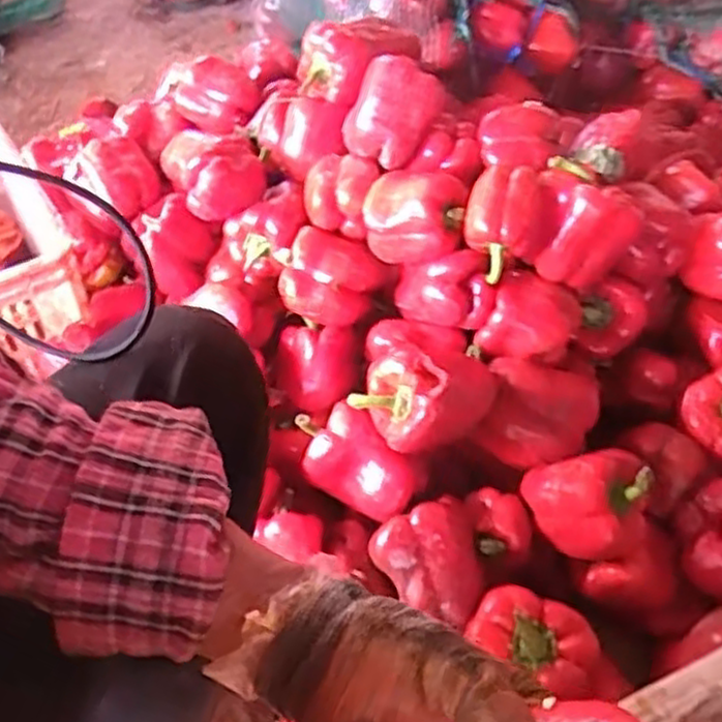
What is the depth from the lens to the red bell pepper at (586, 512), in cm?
71.1
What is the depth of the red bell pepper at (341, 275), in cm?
82.1
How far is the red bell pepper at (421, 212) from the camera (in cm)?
78.0
